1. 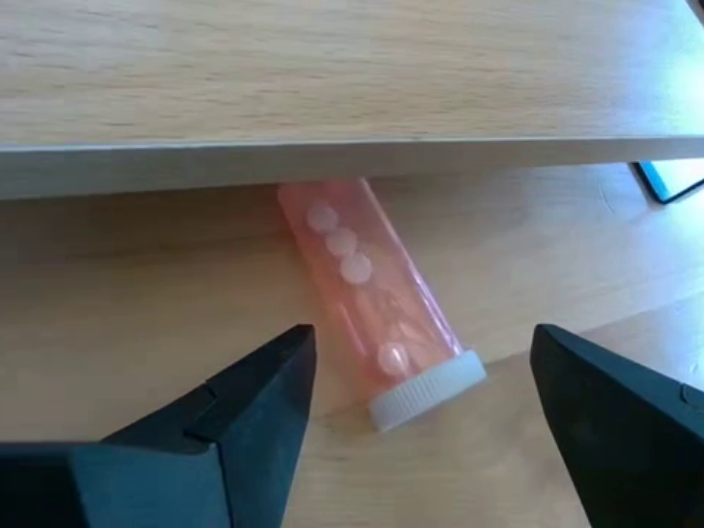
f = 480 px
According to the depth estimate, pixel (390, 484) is 12.1 cm from the camera.
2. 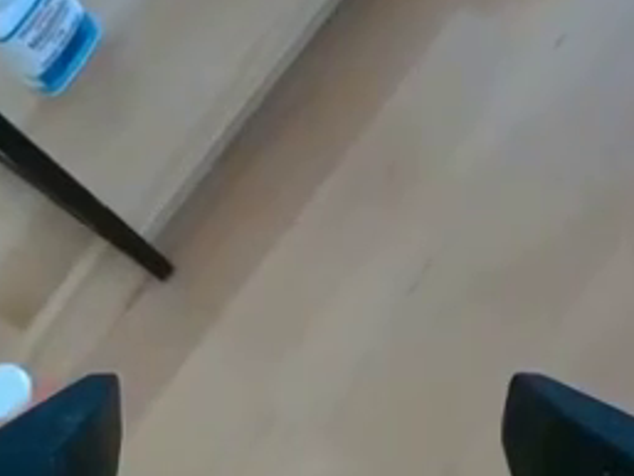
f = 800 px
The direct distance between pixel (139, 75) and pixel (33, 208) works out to 11.0 cm.
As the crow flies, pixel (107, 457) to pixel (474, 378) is 30.5 cm.
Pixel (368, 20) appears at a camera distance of 47.1 cm.
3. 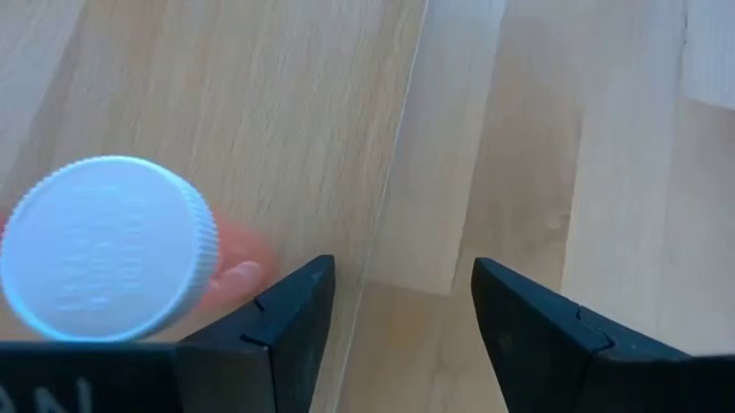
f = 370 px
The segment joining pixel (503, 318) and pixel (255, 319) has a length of 5.5 cm.
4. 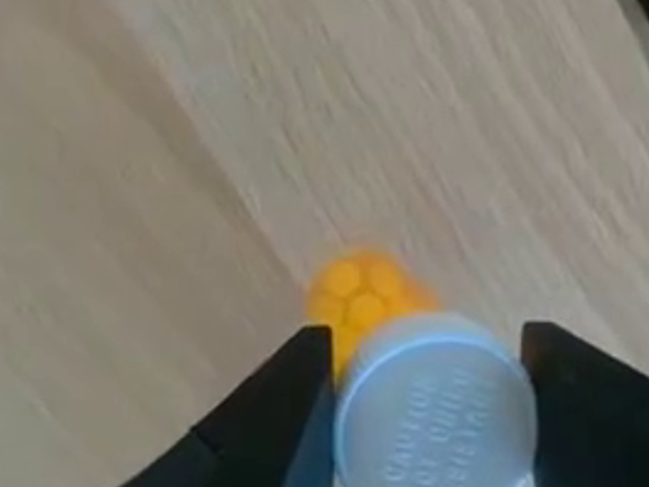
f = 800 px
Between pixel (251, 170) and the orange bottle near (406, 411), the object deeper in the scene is pixel (251, 170).
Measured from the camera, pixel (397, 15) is 15.5 cm away.
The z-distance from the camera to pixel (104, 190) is 15.9 cm.
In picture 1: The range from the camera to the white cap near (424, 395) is 11.9 cm.
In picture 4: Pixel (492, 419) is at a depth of 9.5 cm.
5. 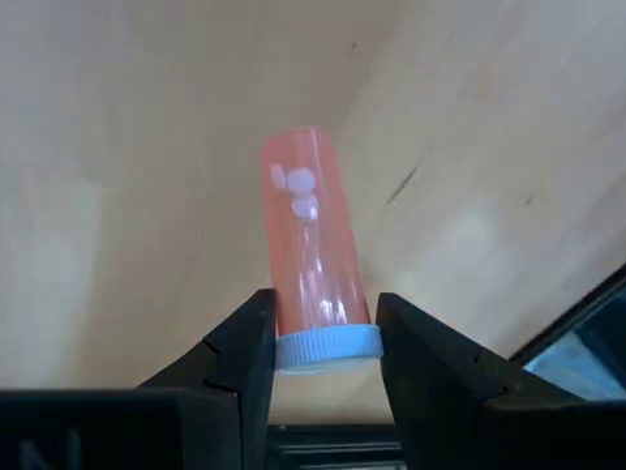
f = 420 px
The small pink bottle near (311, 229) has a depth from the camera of 10.7 cm.
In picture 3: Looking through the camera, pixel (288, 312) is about 7.0 cm away.
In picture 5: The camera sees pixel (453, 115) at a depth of 21.3 cm.
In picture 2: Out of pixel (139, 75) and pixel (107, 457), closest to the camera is pixel (107, 457).
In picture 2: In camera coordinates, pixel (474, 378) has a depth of 38.2 cm.
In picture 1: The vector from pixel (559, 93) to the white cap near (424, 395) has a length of 9.0 cm.
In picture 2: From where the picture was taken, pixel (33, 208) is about 47.5 cm away.
